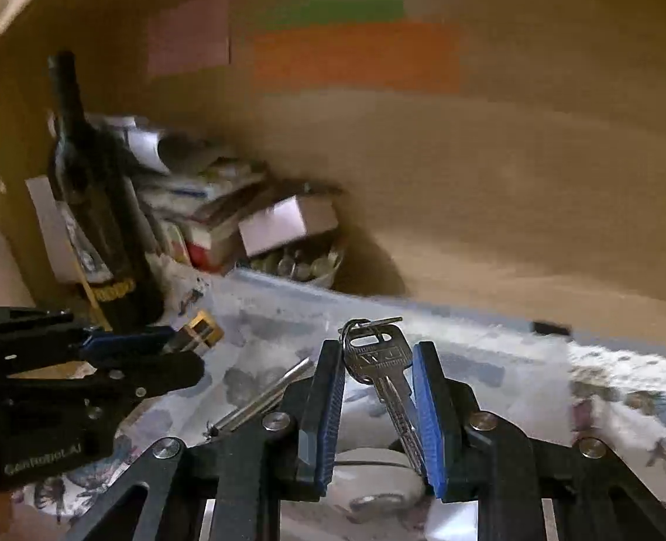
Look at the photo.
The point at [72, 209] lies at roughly 0.261 metres from the camera.
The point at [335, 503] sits 0.174 metres from the camera.
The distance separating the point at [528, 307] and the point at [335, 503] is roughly 0.276 metres.
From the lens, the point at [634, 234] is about 0.245 metres away.
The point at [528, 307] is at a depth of 0.335 metres.
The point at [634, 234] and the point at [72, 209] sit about 0.511 metres from each other.
